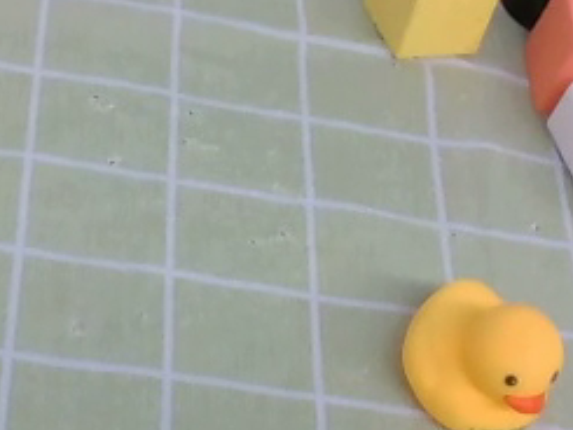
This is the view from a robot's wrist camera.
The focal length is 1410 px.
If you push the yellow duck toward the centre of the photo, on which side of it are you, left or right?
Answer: right
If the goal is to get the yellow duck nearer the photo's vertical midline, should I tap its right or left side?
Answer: right
